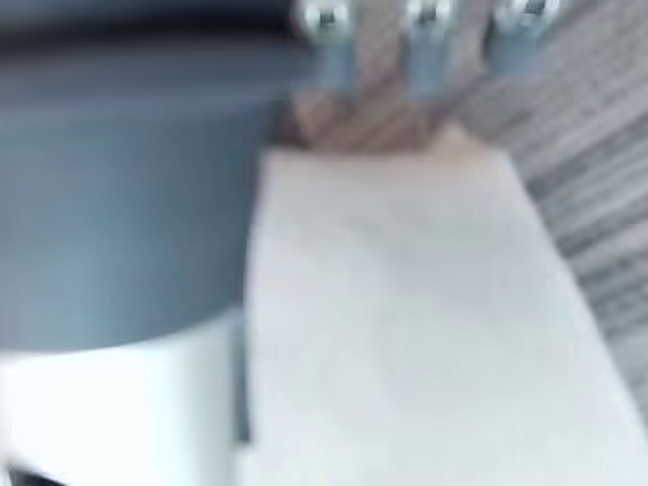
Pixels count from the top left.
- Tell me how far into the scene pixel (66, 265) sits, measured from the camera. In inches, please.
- 2.7 inches.
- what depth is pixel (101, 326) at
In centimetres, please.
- 7.2 centimetres.
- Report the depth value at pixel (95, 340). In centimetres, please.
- 7.3 centimetres.
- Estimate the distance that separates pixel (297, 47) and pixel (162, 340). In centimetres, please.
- 4.0 centimetres.
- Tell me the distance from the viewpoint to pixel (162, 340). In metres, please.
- 0.075 metres.
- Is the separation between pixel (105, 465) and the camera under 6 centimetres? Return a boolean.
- False
